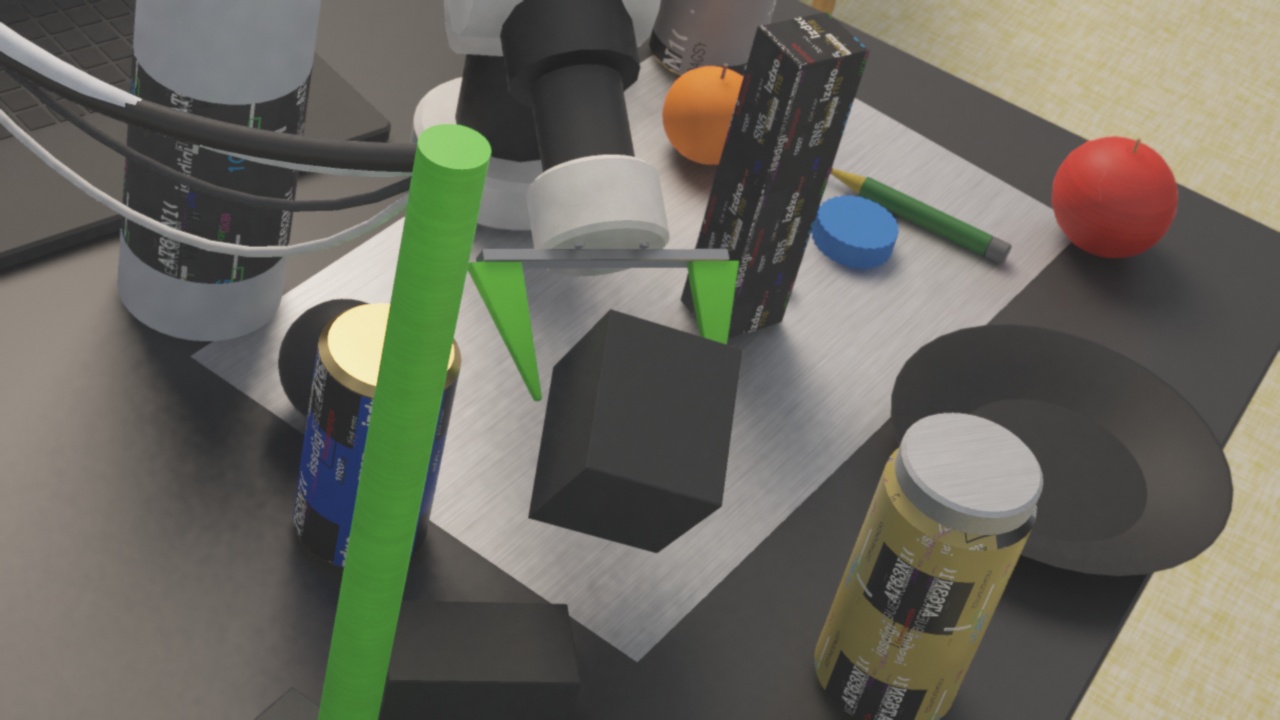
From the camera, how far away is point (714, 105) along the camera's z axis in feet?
4.51

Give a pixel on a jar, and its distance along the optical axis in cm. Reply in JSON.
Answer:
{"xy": [928, 568], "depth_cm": 102.3}

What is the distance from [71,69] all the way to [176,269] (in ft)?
1.04

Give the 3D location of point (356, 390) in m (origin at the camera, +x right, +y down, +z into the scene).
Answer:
(-0.127, 0.014, 1.028)

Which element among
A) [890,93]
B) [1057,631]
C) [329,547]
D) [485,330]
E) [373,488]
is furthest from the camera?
[890,93]

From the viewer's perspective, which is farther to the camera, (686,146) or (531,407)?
(686,146)

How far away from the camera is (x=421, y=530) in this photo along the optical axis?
1108mm

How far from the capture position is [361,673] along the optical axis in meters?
0.93

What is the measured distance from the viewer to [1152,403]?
1.30 metres

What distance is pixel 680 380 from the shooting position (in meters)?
1.05

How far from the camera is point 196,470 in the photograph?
113.6cm

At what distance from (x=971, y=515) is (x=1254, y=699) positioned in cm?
139.7

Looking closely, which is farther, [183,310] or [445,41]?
[445,41]

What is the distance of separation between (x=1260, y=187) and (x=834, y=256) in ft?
5.81

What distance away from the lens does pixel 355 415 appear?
1036 millimetres

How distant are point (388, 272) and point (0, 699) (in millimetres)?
362

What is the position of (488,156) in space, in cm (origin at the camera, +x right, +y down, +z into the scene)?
(-5.1, -6.8, 76.7)

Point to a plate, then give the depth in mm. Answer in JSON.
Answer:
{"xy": [1086, 441], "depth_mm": 1285}

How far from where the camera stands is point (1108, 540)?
122.6 cm
